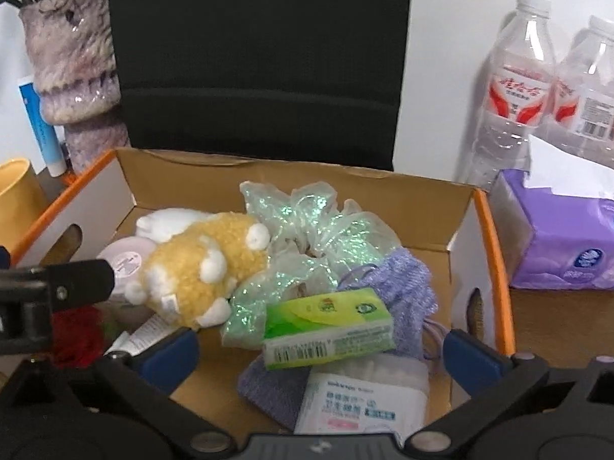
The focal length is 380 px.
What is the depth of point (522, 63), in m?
0.269
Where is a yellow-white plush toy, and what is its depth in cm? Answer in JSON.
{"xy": [191, 276], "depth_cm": 20.1}
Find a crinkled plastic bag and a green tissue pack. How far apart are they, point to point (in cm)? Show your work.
Crinkled plastic bag: at (320, 241), depth ≈ 26.1 cm
Green tissue pack: at (322, 328), depth ≈ 18.0 cm
Difference across the image ≈ 4.3 cm
Depth difference = 26.1 - 18.0 = 8.1 cm
Total distance = √(difference across the image² + depth difference²) = √(4.3² + 8.1²) = 9.2 cm
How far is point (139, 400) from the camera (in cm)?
6.5
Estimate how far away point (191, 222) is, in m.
0.265
